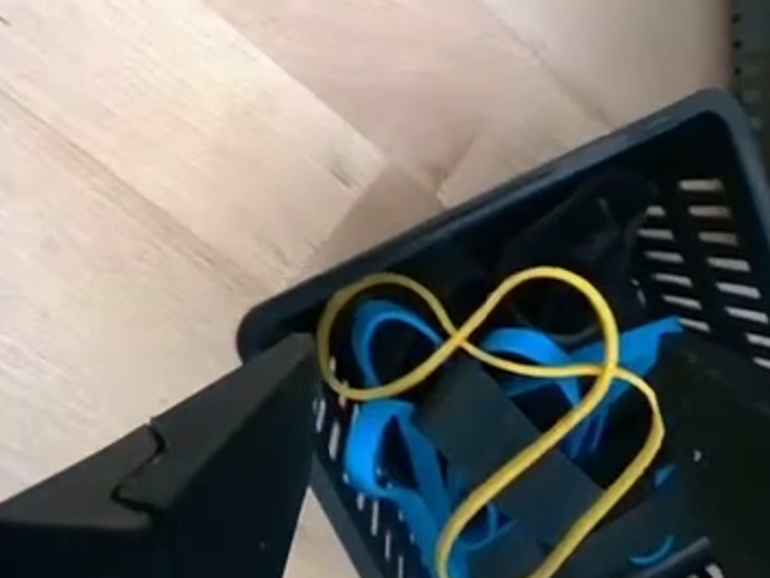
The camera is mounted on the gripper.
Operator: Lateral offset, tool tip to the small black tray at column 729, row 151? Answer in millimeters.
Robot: That's 52 millimeters to the right.
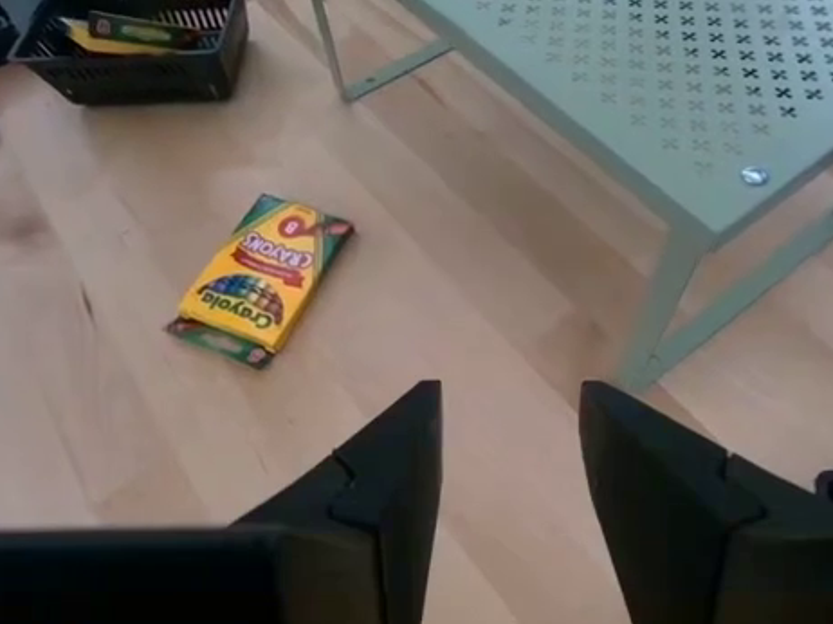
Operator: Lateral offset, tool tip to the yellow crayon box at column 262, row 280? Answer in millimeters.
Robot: That's 134 millimeters to the left.
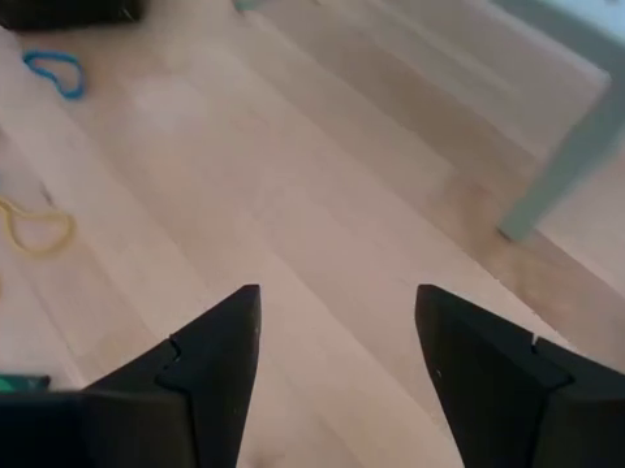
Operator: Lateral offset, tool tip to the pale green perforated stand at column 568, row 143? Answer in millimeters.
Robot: That's 113 millimeters to the right.
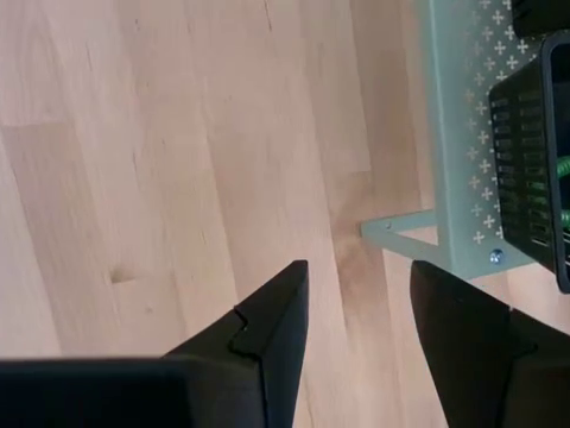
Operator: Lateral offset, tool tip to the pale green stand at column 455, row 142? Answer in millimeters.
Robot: That's 58 millimeters to the right.
